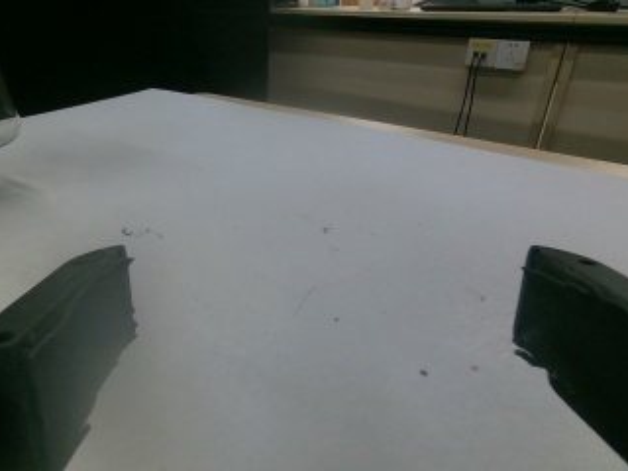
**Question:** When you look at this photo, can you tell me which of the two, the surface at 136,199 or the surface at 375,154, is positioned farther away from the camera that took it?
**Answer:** the surface at 375,154

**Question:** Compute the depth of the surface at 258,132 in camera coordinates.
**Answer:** approx. 465 mm

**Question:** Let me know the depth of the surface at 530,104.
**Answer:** approx. 1370 mm

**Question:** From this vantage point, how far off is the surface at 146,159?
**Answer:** approx. 393 mm

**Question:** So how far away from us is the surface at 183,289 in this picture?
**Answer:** approx. 226 mm

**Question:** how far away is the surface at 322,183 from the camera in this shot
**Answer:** approx. 350 mm

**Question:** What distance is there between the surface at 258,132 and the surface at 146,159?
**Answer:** approx. 128 mm

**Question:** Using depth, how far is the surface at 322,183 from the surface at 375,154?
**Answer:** approx. 87 mm

